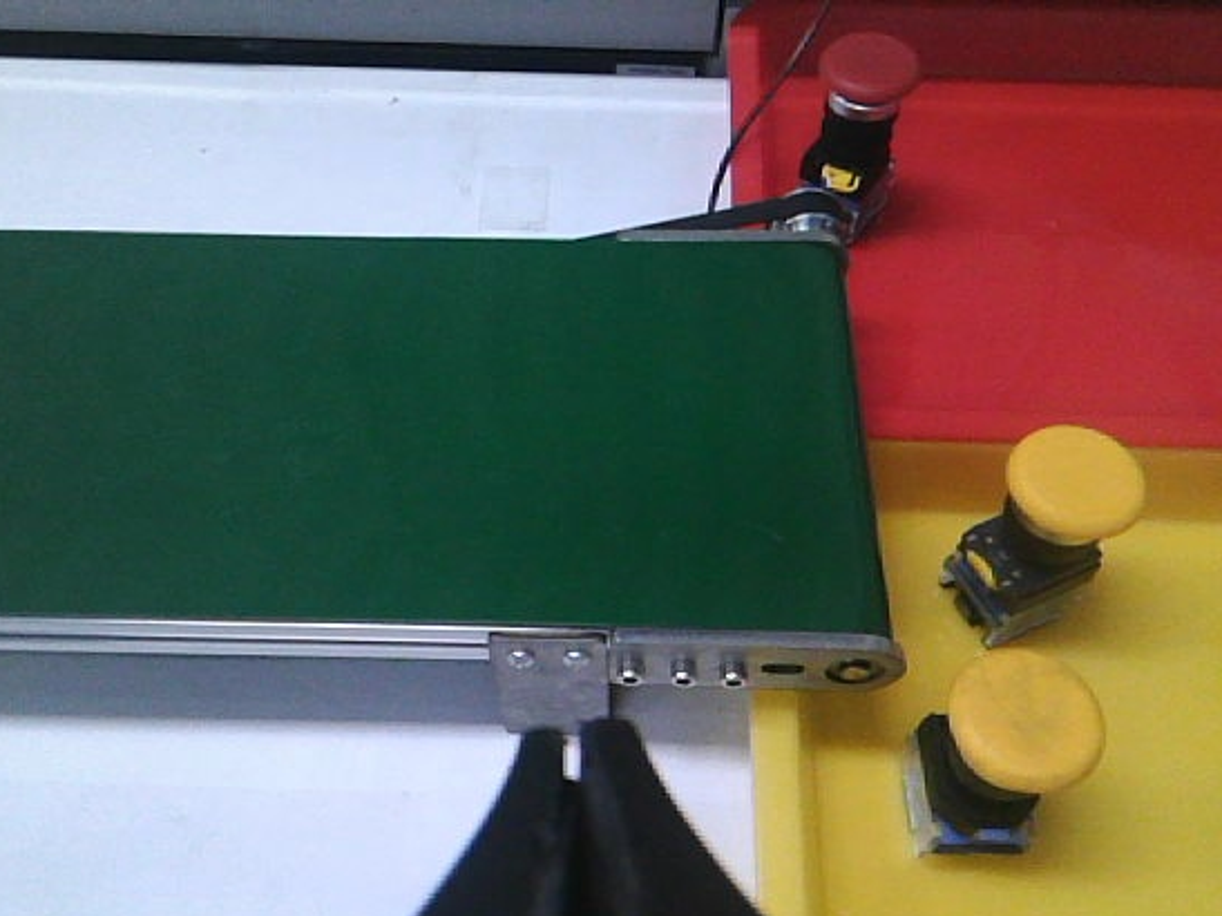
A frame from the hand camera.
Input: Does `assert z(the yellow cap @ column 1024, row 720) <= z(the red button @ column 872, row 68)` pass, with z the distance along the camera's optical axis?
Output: yes
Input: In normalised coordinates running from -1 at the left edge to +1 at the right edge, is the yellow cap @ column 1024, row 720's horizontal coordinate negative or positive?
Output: positive
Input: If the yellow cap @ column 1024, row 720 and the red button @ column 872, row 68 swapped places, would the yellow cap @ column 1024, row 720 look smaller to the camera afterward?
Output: yes
